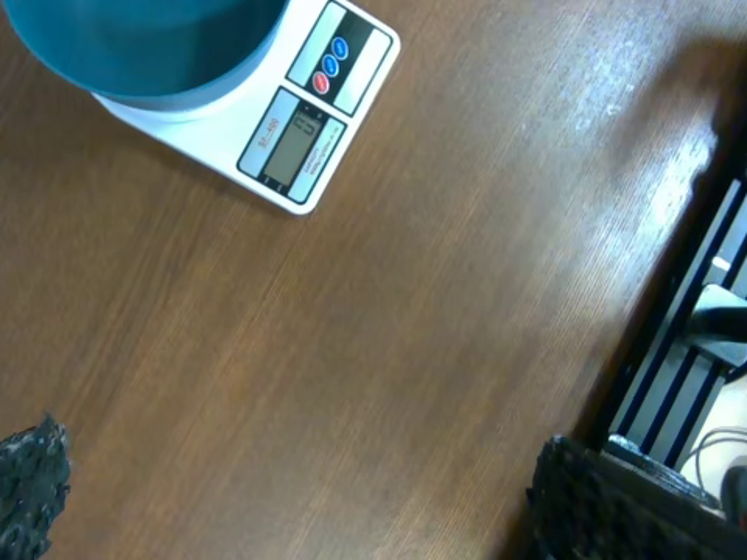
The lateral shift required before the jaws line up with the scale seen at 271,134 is 2.7 centimeters left.
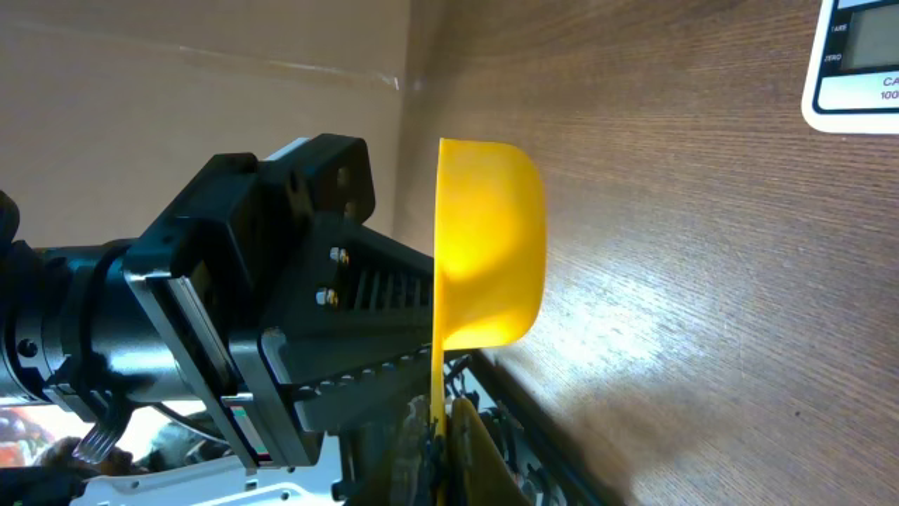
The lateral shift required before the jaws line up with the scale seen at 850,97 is 15.7 centimeters right.
